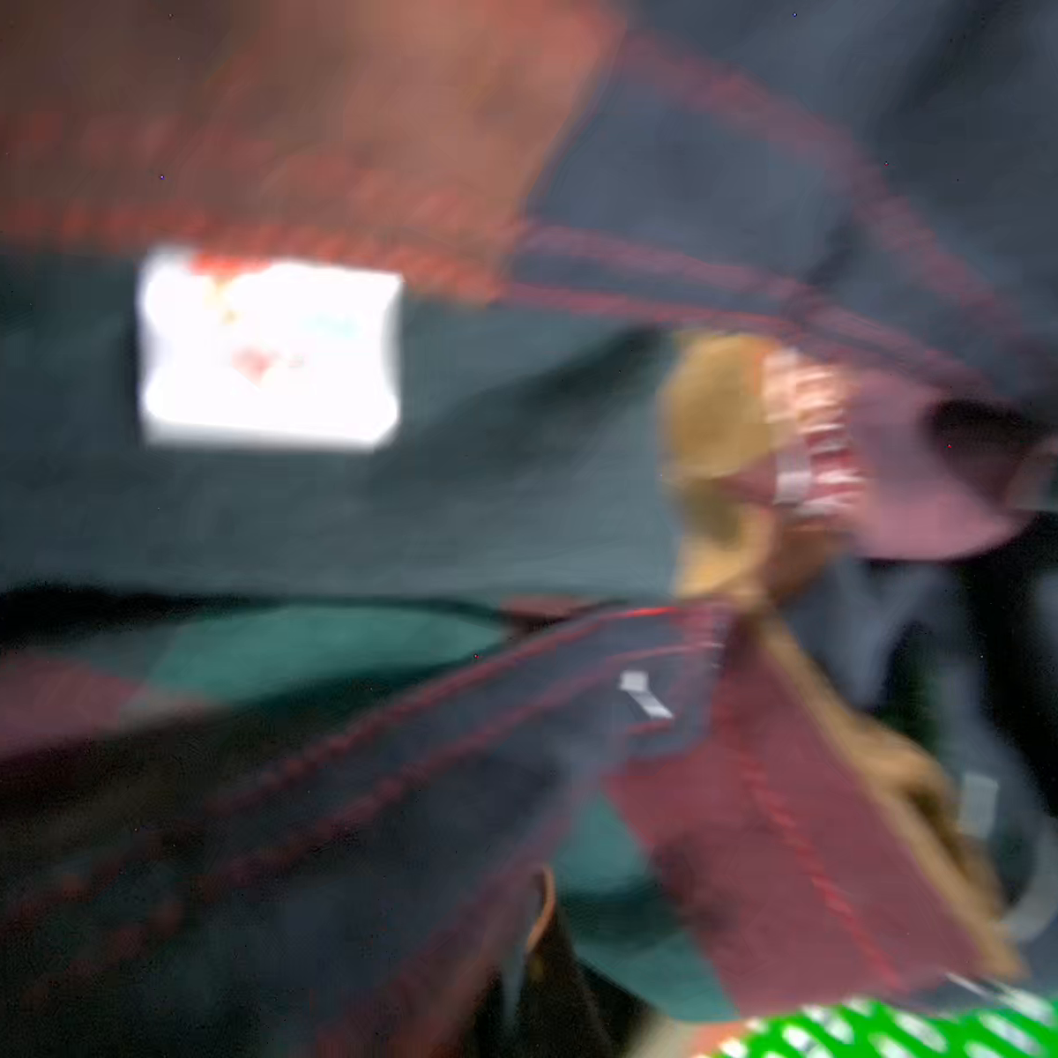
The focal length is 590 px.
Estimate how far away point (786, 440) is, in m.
0.095
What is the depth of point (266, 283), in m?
0.053
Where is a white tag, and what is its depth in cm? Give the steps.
Location: (265, 339)
Edges: (140, 345), (395, 352)
Size in pixels = sqrt((395 - 140)**2 + (352 - 345)**2) = 255 px
Physical size ~ 2.2 cm
Distance = focal length * physical size / size in pixels = 590 * 2.2 / 255 = 5.1 cm
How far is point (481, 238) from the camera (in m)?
0.059
